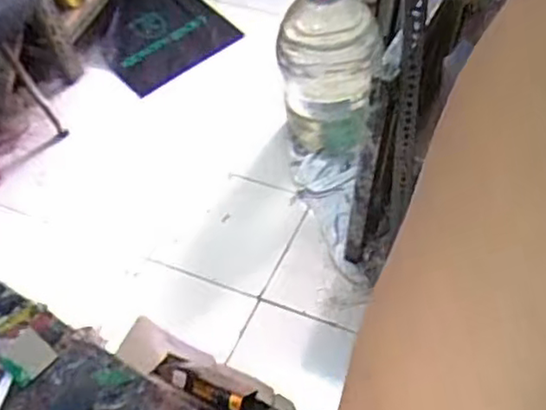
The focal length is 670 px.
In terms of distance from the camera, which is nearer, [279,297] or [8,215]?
[279,297]

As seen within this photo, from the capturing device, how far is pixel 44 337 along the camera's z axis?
56.8 cm

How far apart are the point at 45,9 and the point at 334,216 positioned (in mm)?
873

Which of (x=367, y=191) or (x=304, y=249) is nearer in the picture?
(x=367, y=191)

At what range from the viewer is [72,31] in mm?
1816

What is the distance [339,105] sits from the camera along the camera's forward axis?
161.6cm

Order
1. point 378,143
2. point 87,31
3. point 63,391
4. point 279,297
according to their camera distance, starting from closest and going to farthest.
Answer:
point 63,391, point 378,143, point 279,297, point 87,31

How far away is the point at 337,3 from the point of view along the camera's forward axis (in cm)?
146.1

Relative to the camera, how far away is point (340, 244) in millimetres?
1514

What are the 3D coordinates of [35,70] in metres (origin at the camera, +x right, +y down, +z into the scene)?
(-0.605, -0.340, 1.789)

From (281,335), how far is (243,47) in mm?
955

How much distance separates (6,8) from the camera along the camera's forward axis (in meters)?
1.60

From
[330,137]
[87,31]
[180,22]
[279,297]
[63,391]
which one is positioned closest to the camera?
[63,391]

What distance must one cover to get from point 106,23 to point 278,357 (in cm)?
103.5

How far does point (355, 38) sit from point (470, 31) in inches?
19.51

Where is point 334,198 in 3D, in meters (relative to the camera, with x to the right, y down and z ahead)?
(0.147, -0.014, 1.597)

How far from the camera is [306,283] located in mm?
1516

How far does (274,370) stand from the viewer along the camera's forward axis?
62.05 inches

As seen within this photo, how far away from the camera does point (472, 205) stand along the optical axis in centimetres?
21.6

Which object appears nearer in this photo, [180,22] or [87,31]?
[87,31]

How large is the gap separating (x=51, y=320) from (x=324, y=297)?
90.6 cm

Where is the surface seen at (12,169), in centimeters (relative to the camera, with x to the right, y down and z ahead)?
(-67.8, -8.8, 181.0)

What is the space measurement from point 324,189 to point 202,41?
73.1 cm
